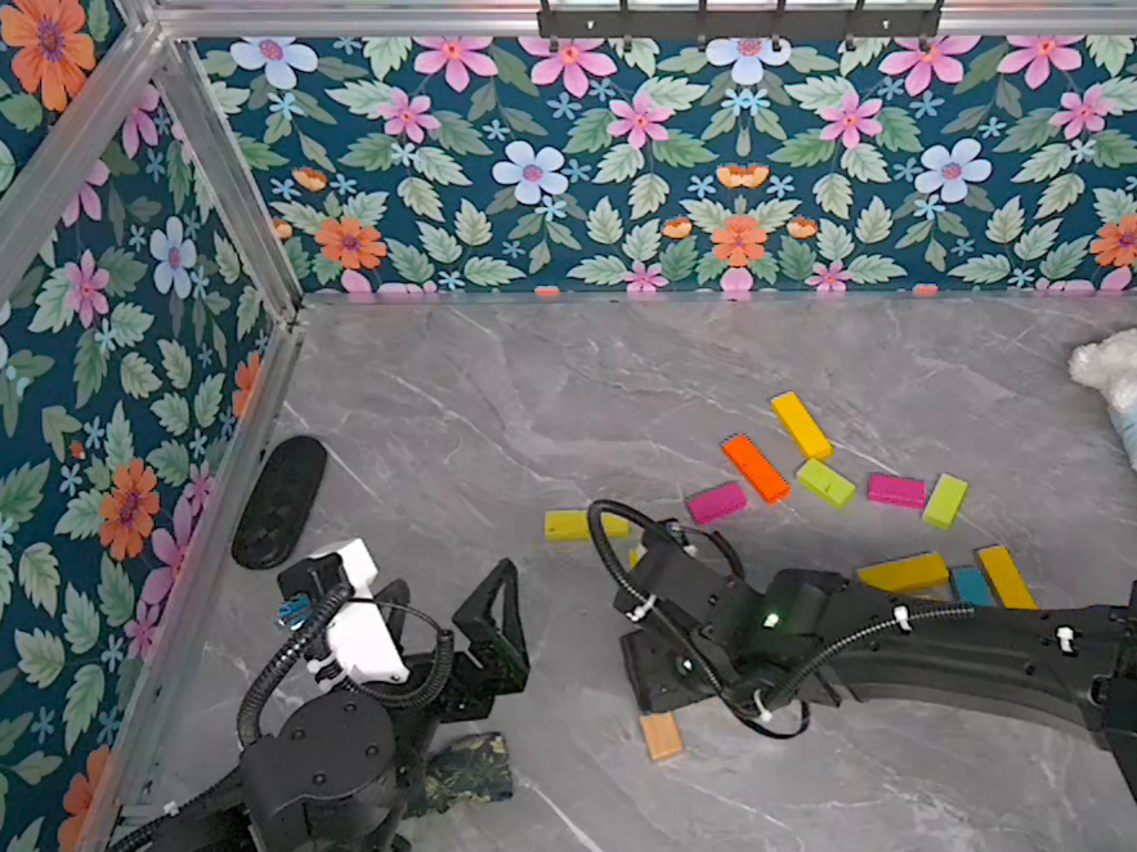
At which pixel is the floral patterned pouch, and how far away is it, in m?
(486, 768), 0.834 m
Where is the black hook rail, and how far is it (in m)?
(860, 22), 0.933 m
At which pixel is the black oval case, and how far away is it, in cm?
(283, 494), 100.8 cm
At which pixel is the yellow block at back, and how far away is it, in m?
(797, 420), 1.093 m
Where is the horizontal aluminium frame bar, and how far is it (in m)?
(170, 16), 0.947 m
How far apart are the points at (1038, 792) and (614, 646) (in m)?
0.411
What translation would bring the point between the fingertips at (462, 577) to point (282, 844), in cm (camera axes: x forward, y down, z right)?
-19.9, 9.5, -4.3
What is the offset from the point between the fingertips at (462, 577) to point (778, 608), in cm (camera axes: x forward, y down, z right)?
-5.6, 0.9, 22.1
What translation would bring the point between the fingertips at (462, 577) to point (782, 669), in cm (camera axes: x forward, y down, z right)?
-8.4, 4.1, 22.1
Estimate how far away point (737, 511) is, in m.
1.028
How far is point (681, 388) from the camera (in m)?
1.137
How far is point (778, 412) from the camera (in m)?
1.100
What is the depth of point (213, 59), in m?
1.000
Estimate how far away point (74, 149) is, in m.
0.811
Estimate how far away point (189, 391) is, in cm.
106.9
